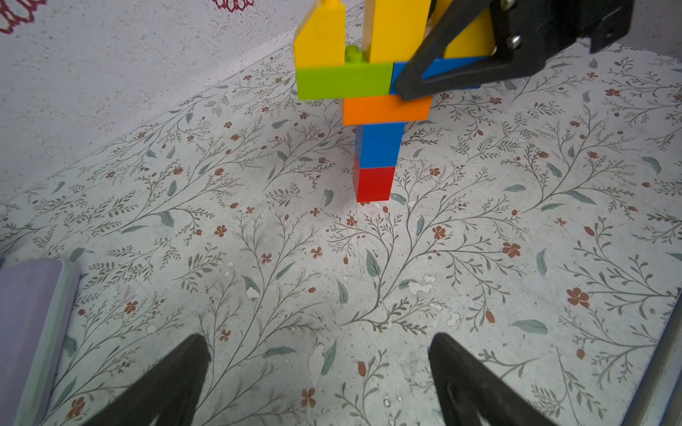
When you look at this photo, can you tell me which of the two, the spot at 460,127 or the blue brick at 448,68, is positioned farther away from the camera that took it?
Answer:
spot at 460,127
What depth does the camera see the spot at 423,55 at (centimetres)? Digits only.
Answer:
12.9
